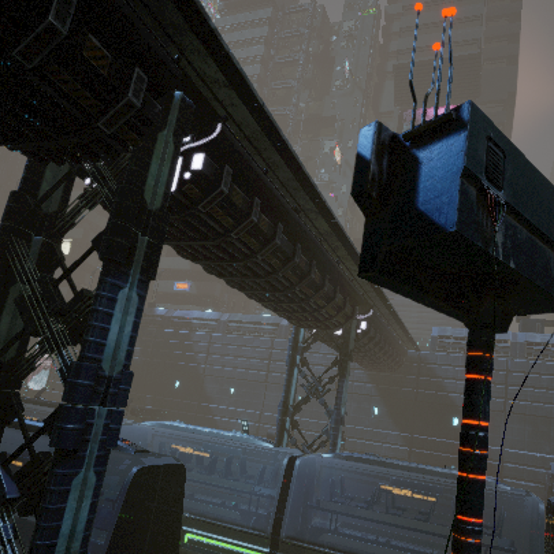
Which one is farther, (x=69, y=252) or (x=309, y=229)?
(x=69, y=252)

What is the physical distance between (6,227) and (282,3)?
66512mm

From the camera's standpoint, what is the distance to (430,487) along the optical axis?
573 inches

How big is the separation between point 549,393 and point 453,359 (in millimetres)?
6432

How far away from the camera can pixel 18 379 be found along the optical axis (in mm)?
8792

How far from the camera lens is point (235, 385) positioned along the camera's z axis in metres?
36.3

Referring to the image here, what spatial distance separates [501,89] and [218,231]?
52.3m

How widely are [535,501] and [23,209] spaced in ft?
51.0

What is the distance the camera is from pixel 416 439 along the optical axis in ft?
94.3

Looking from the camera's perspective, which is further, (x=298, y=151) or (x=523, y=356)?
(x=298, y=151)

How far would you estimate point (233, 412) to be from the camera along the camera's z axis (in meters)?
35.4

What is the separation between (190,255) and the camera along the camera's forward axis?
12529mm

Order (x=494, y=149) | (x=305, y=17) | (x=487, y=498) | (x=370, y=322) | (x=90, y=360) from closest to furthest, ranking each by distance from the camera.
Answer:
(x=494, y=149) < (x=90, y=360) < (x=370, y=322) < (x=487, y=498) < (x=305, y=17)

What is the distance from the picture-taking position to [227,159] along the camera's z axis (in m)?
9.73

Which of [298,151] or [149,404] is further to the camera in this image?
[298,151]

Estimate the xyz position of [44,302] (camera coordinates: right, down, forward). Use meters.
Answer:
(-4.00, 0.51, 8.15)

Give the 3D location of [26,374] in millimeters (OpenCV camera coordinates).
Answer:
(-4750, 1918, 8851)

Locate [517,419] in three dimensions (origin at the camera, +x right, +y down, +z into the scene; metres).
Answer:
(16.04, 9.46, 26.70)

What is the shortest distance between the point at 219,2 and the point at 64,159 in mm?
70487

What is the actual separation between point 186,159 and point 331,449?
1362 centimetres

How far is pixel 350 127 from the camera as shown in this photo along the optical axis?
2190 inches

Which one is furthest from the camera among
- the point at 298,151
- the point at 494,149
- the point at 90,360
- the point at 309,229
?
the point at 298,151

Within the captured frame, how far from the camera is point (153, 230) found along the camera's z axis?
27.4ft
